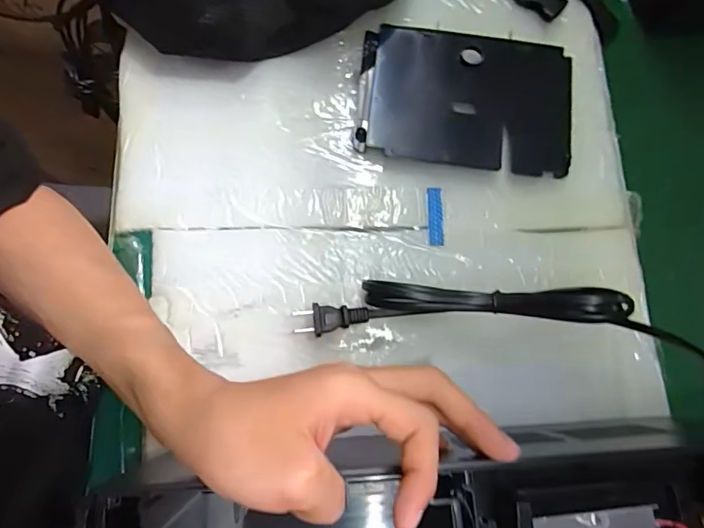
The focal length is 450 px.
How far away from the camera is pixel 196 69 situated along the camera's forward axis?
1.298ft

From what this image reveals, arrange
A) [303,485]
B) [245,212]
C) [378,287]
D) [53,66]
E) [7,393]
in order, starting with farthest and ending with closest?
[53,66], [245,212], [378,287], [7,393], [303,485]

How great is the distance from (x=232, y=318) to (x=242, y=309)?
0.41 inches

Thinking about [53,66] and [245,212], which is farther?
[53,66]

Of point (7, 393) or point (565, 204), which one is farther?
point (565, 204)

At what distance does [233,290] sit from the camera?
35.2 centimetres

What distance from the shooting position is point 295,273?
0.36 meters

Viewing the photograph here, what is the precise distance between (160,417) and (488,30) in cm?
39.4

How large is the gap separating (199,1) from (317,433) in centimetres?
31.5

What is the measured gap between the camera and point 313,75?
391mm

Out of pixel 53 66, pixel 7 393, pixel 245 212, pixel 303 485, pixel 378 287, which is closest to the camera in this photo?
pixel 303 485

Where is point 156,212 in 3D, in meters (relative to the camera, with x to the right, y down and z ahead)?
(-0.157, -0.042, 0.361)

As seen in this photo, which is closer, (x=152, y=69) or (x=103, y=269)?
(x=103, y=269)

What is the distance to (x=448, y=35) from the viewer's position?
39.3 centimetres

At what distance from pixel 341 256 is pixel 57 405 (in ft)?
0.74

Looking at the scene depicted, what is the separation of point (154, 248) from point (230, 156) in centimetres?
9.7

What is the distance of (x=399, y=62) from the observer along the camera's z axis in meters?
0.39

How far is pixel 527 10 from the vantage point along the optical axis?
41.1 cm

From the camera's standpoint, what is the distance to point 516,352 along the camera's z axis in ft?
1.17

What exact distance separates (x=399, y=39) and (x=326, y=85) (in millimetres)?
76

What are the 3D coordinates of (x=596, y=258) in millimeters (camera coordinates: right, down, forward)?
(200, -5, 370)

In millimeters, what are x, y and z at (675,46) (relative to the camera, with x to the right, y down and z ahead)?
(327, -220, 457)

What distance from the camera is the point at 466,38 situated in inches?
15.41
